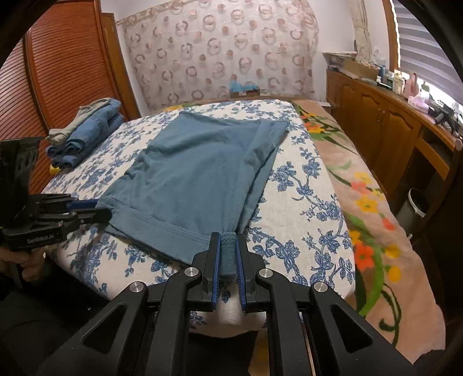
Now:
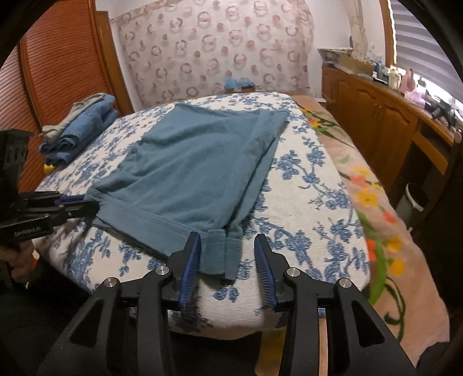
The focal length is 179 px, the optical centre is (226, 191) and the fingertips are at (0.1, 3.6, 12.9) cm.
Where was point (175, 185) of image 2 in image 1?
[181, 194]
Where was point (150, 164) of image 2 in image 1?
[156, 172]
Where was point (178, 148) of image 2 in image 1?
[182, 157]
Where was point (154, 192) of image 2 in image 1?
[162, 201]
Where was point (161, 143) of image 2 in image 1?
[166, 151]
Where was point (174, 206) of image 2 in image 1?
[181, 215]
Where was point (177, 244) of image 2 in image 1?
[189, 251]
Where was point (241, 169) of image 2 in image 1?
[242, 179]
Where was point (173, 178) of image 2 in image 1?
[178, 187]
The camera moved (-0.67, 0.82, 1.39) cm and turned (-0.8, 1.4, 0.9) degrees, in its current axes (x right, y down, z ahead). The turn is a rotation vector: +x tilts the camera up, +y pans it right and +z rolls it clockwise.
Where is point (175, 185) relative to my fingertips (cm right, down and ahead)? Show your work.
Match in image 1: (181, 194)
Lens distortion: small
Corrected for the turn = (181, 194) rotated by (0.8, -1.4, -0.9) degrees = (176, 192)
Disparity in y = 192 - 185 = 7 px, too small to triangulate
Estimated depth: about 17.6 cm
Right of the camera: about -5.2 cm
Down from the camera: about -0.6 cm
From the fingertips = (right, down, depth) - fingertips = (-5.2, -0.6, 17.6) - (0.1, 3.6, 12.9) = (-5.3, -4.2, 4.7) cm
Would closing now pinch that exact spot? no
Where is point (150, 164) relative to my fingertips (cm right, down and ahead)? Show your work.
Match in image 1: (156, 172)
Lens distortion: small
Corrected for the turn = (156, 172) rotated by (0.8, -1.4, -0.9) degrees = (150, 170)
Disparity in y = 170 - 164 = 6 px, too small to triangulate
Estimated depth: about 20.2 cm
Right of the camera: about -9.3 cm
Down from the camera: about -3.3 cm
From the fingertips = (right, down, depth) - fingertips = (-9.3, -3.3, 20.2) - (0.1, 3.6, 12.9) = (-9.4, -6.9, 7.3) cm
Would closing now pinch that exact spot? no
